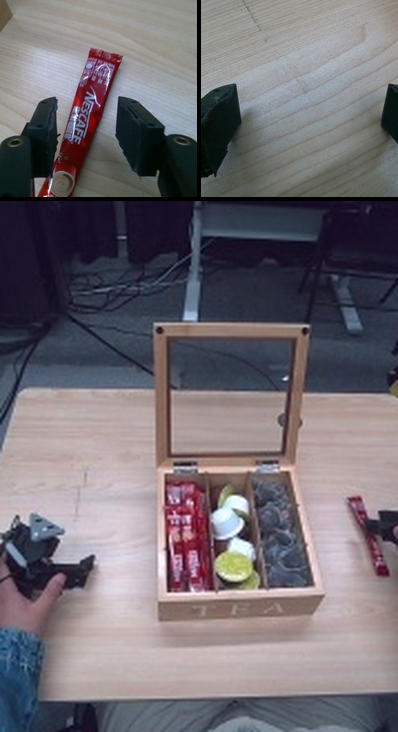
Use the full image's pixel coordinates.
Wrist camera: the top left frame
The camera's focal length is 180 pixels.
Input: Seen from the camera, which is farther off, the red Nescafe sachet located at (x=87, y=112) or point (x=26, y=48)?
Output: That's point (x=26, y=48).
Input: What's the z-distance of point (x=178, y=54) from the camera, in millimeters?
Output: Roughly 162mm.
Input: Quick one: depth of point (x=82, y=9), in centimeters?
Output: Somewhere near 18.6cm.
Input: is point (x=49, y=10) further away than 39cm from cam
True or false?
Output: false
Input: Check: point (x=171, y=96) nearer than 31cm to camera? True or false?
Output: true
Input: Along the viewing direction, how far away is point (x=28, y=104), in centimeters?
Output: Close to 14.0cm.
